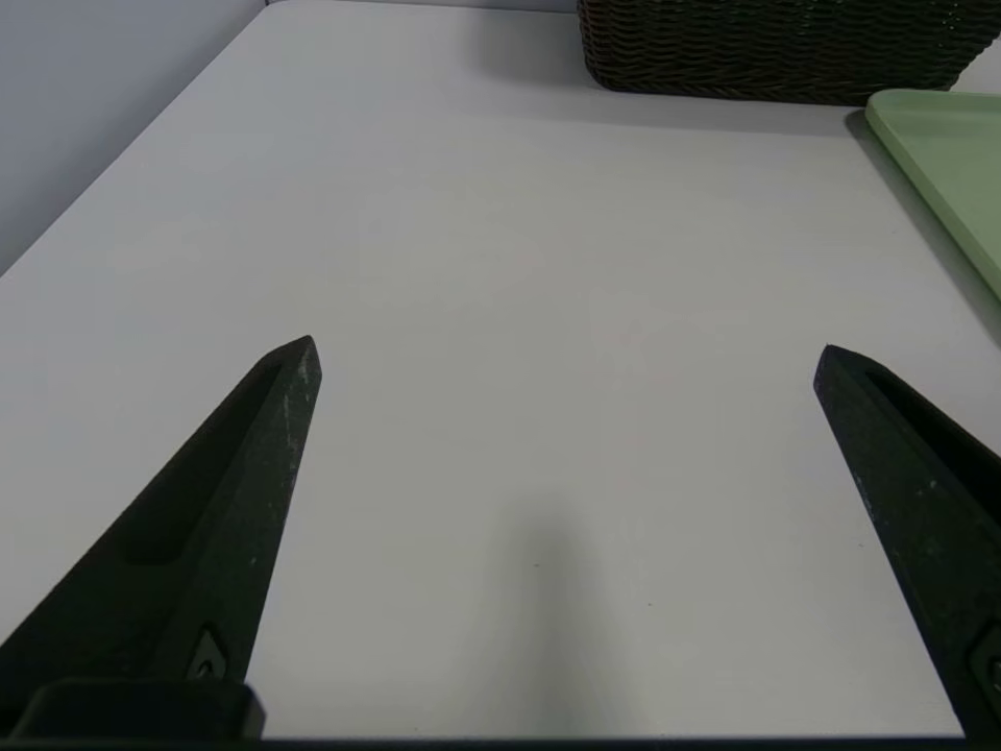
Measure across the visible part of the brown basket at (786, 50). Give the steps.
Physical size ≈ 23.9 cm
Opposite edges: (585, 52), (979, 52)
Size in the image = 979 − 585 = 394 px
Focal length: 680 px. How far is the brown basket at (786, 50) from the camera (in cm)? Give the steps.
Depth = focal length × physical size / size in the image = 680 × 23.9 / 394 = 41.2 cm
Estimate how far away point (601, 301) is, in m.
0.28
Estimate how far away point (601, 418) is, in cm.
23.4
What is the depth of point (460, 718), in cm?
16.3
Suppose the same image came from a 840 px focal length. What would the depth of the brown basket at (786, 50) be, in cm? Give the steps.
Depth = focal length × physical size / size in the image = 840 × 23.9 / 394 = 51.0 cm
